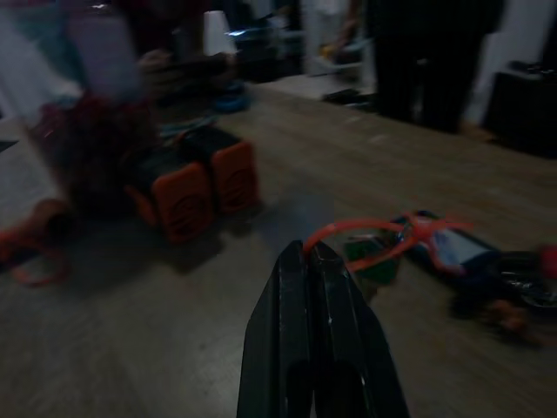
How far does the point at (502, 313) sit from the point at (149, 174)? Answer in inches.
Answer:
12.9 in
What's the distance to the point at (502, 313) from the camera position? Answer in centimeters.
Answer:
25.3 cm
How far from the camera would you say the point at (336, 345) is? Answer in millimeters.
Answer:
65 mm
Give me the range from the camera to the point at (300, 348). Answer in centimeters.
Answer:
6.5 cm
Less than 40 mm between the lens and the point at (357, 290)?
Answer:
no
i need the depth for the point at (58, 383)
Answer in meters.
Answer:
0.238 m
